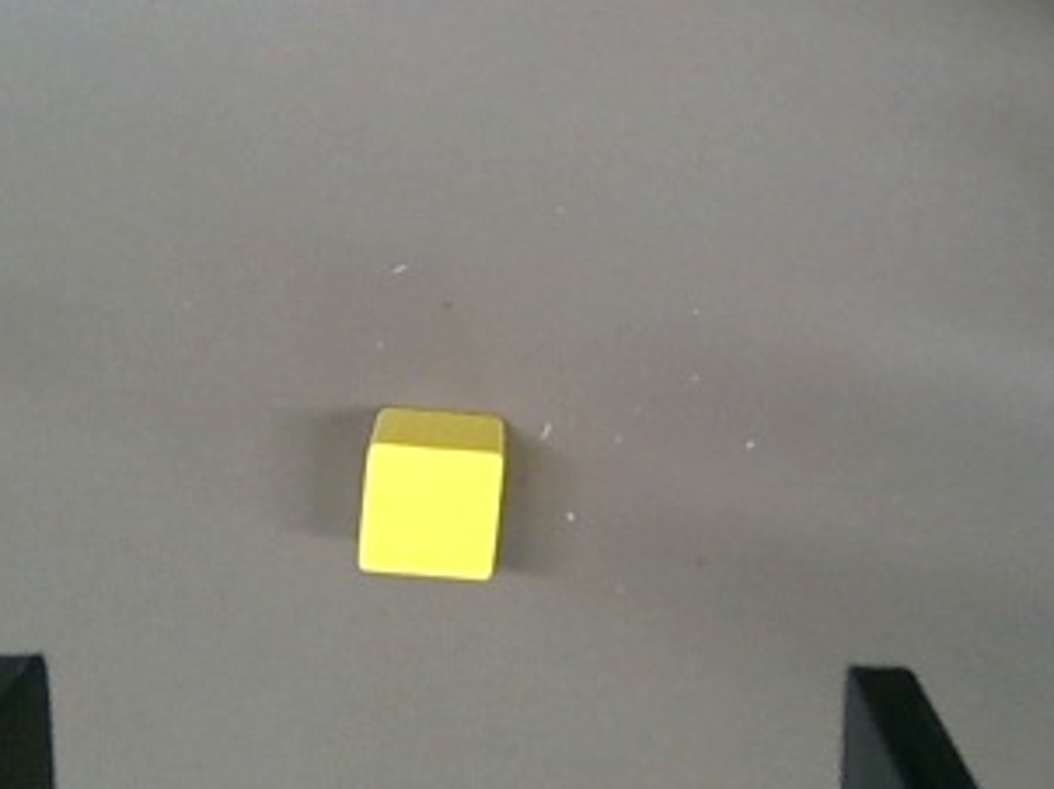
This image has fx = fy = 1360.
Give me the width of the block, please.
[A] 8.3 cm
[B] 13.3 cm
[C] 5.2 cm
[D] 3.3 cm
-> C
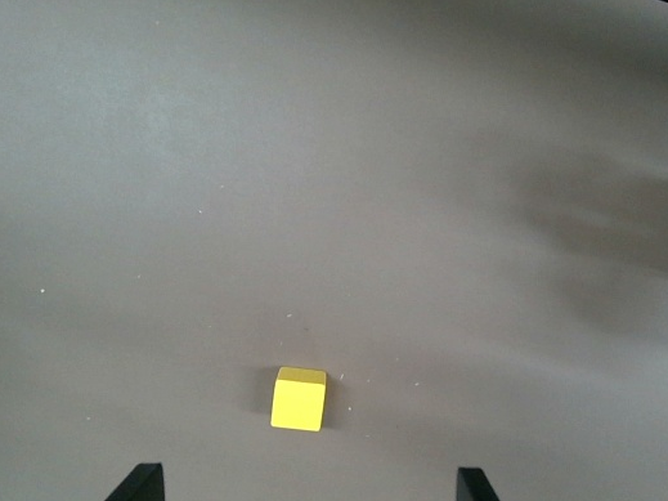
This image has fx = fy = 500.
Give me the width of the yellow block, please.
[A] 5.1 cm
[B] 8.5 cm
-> A
